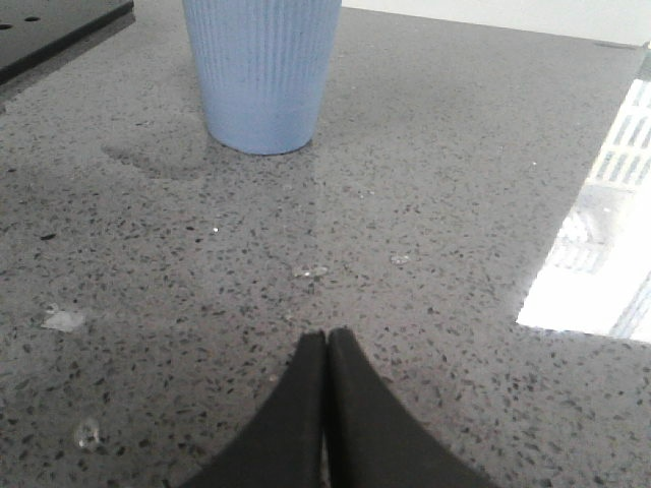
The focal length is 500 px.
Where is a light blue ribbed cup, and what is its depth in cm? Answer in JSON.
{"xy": [260, 51], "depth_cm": 21.1}
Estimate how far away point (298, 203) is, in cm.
22.4
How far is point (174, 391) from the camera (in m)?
0.143
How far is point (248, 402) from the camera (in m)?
0.144
